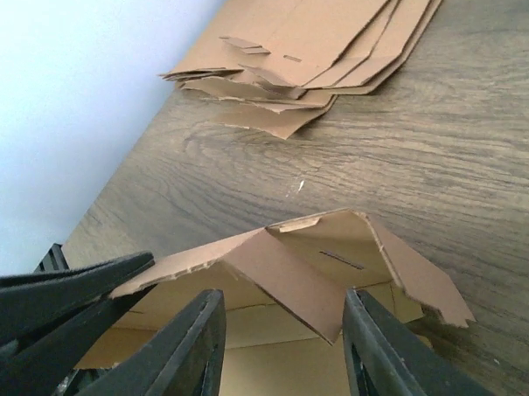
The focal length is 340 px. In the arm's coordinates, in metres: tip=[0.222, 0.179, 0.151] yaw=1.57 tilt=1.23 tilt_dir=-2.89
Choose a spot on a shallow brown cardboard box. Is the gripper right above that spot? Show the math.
Shallow brown cardboard box: pixel (284, 274)
Going straight down, the gripper lands at: (437, 390)
Gap right in the image ≈ -0.013 m
Gap up in the image ≈ 0.022 m
Image right, in the arm's axes = (cos(yaw), sin(yaw)) = (cos(1.57), sin(1.57)) = (0.001, 1.000)
Image up, in the arm's axes = (-sin(yaw), cos(yaw)) = (-1.000, 0.001)
Move = gap right × image right + gap up × image up = -0.013 × (0.001, 1.000) + 0.022 × (-1.000, 0.001) = (-0.022, -0.013) m
Goal = tip + move = (0.222, 0.179) + (-0.022, -0.013) = (0.200, 0.166) m
Distance to move = √((-0.022)² + (-0.013)²) = 0.026 m
Lined up (within 0.02 m)? 0.026 ≥ 0.02, so no
